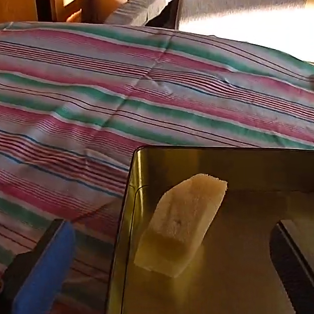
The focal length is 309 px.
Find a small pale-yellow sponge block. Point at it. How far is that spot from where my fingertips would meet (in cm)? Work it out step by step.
Where the fingertips would meet: at (169, 219), depth ~ 13.1 cm
Small pale-yellow sponge block: at (183, 230), depth ~ 18.2 cm
Ahead = object depth - fingertip depth = 18.2 - 13.1 = 5.1 cm
Right of the fingertips ~ 0.8 cm
Down from the fingertips ~ 2.1 cm
Distance = sqrt(ahead**2 + right**2 + down**2) = sqrt(5.1**2 + 0.8**2 + 2.1**2) = 5.6 cm
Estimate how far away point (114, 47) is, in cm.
44.8
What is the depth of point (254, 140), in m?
0.331
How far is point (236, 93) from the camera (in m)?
0.393
